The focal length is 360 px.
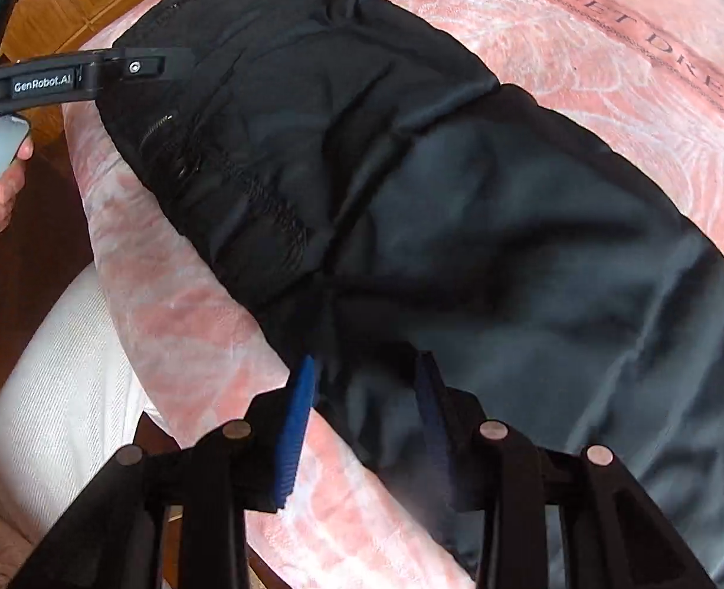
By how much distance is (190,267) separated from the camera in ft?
0.667

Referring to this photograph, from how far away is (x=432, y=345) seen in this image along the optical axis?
0.135m

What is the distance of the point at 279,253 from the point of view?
0.566 ft

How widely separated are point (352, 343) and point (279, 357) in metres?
0.047

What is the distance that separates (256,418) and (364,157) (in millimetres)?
126

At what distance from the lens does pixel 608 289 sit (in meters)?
0.119

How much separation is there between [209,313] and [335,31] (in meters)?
0.219

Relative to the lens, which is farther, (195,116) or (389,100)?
(195,116)

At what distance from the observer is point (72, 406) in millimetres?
208

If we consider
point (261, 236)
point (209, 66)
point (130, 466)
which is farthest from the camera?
point (209, 66)

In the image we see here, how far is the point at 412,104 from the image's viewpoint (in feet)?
0.548

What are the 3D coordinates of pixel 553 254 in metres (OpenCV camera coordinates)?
(0.075, -0.015, 0.127)

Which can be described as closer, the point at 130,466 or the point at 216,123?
the point at 130,466

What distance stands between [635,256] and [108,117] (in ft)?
1.407

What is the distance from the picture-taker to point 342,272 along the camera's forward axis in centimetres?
15.9

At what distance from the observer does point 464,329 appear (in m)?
0.131

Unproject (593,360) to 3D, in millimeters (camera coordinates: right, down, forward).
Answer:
(88, 26, 117)

